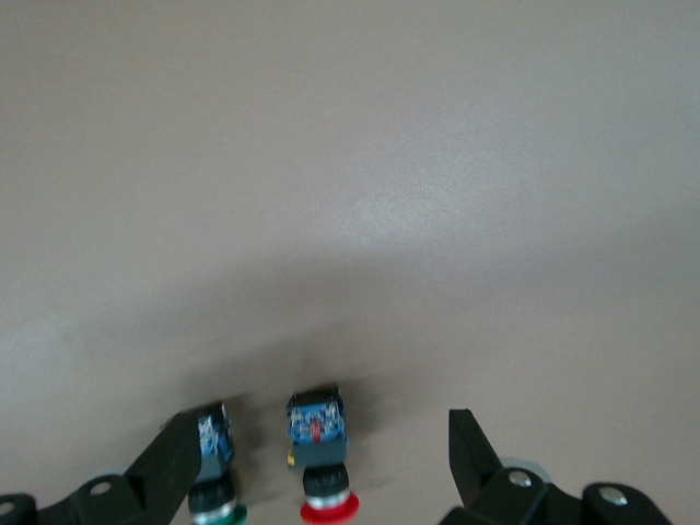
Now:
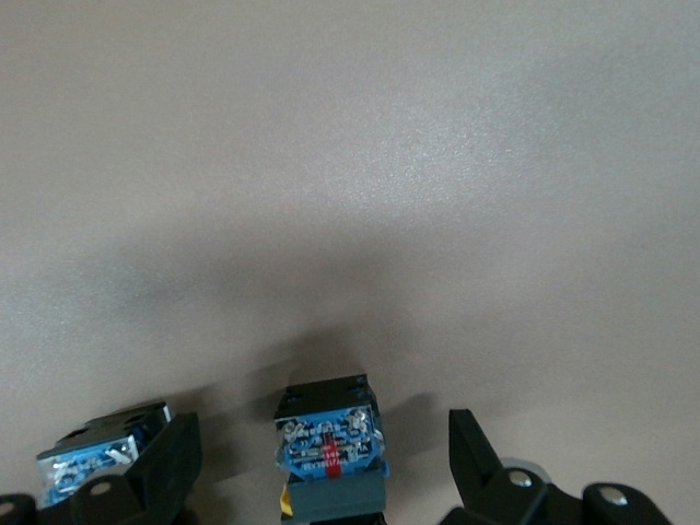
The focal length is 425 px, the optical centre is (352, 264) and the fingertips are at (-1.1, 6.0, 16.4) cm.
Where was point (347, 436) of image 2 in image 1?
[324, 419]
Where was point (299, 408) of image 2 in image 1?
[299, 404]
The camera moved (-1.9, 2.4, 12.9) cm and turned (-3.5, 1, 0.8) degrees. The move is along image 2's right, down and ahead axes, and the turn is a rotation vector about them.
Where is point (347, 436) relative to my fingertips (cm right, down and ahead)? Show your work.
Same point in image 1: (324, 419)
Lens distortion: small
With the camera's turn undone = (324, 419) rotated by (3.5, -1, -0.8) degrees = (319, 391)
Shift in y = 391 - 436 = -45 px
Pixels from centre = 391 - 264 = 127 px
Depth = (focal length · move down - pixels from centre · move ahead) / shift = (425 · 2.4 - 127 · 12.9) / (-45) = (1020 - 1638.3) / (-45) = -618.3 / (-45) = 13.7 cm
Right of the camera = (x - centre x) · depth / focal length = (347 - 352) · 13.7 / 425 = -0.2 cm
Down from the camera = (y - centre y) · depth / focal length = (436 - 264) · 13.7 / 425 = 5.5 cm
From the fingertips = (right, down, depth) - fingertips = (-0.2, 5.5, 13.7) - (-1.1, 6.0, 16.4) = (0.9, -0.5, -2.7) cm
If I closed now, would that point be between the fingertips? maybe
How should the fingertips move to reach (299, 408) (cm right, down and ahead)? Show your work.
Same point in image 1: (299, 404)
Lens distortion: small
With the camera's turn undone = (299, 404) rotated by (3.5, -1, -0.8) degrees = (294, 377)
Shift in y = 377 - 408 = -31 px
Pixels from centre = 377 - 264 = 113 px
Depth = (focal length · move down - pixels from centre · move ahead) / shift = (425 · 2.4 - 113 · 12.9) / (-31) = (1020 - 1457.7) / (-31) = -437.7 / (-31) = 14.1 cm
Right of the camera = (x - centre x) · depth / focal length = (299 - 352) · 14.1 / 425 = -1.8 cm
Down from the camera = (y - centre y) · depth / focal length = (408 - 264) · 14.1 / 425 = 4.8 cm
From the fingertips = (right, down, depth) - fingertips = (-1.8, 4.8, 14.1) - (-1.1, 6.0, 16.4) = (-0.7, -1.2, -2.3) cm
If I closed now, would that point be between the fingertips? maybe
